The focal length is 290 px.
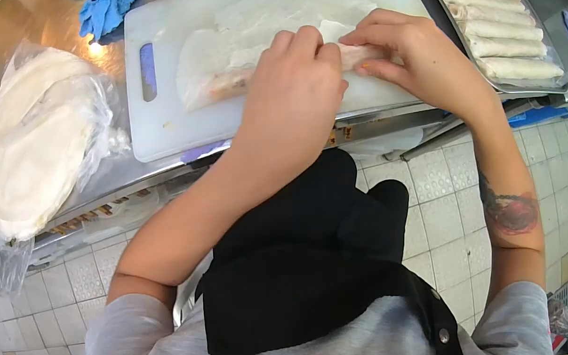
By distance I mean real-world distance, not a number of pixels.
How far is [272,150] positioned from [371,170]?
1000 millimetres

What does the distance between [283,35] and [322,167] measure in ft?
1.390

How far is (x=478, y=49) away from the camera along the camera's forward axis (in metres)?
0.288

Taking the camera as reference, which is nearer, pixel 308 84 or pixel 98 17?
pixel 308 84

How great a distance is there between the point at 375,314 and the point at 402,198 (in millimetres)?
540

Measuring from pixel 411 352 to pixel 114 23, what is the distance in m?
0.466

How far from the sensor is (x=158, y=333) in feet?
0.661

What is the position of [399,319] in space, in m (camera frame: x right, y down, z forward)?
(0.097, 0.114, 0.204)

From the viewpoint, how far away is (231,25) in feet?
0.923

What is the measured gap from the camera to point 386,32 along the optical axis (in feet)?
0.707

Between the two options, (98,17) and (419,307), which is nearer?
(419,307)

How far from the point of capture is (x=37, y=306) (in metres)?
1.103

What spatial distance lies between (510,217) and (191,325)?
13.14 inches

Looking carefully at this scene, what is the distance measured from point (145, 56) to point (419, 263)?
1.237 metres

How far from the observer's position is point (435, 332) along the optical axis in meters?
0.194

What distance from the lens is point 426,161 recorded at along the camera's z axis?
3.811 ft

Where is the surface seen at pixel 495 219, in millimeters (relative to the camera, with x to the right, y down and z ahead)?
(240, 37, 263)

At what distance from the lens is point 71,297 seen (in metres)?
1.030

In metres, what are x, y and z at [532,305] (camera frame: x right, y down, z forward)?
(0.241, 0.109, 0.180)

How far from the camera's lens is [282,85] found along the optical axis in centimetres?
19.6
